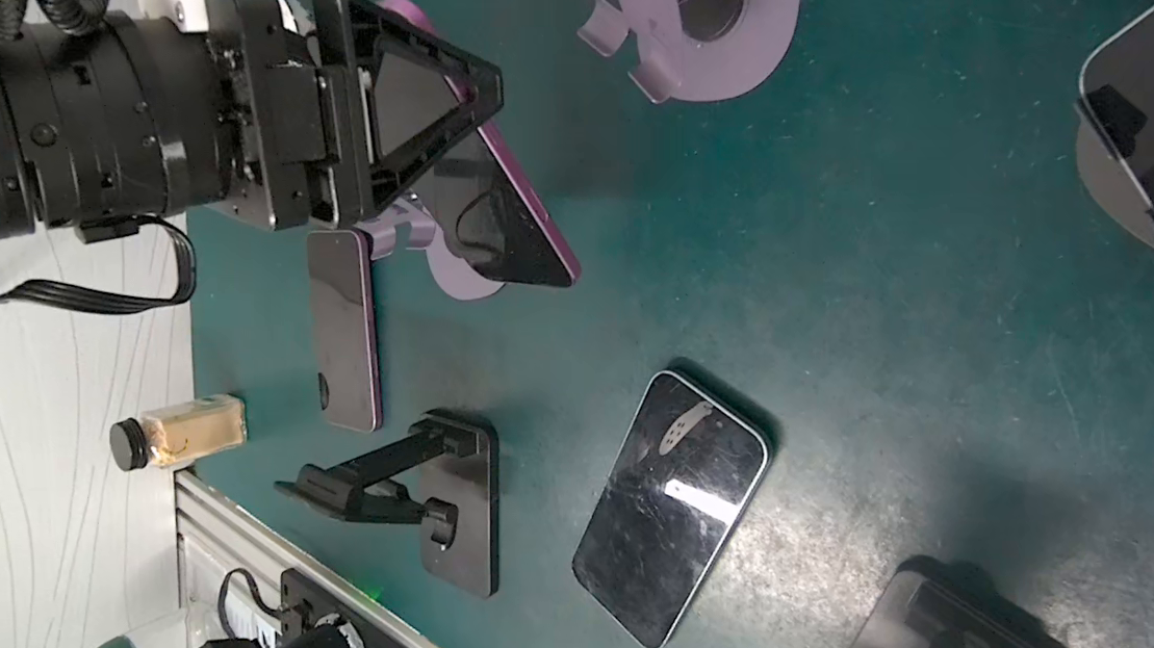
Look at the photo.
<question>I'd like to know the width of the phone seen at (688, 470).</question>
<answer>Around 7.0 cm.</answer>
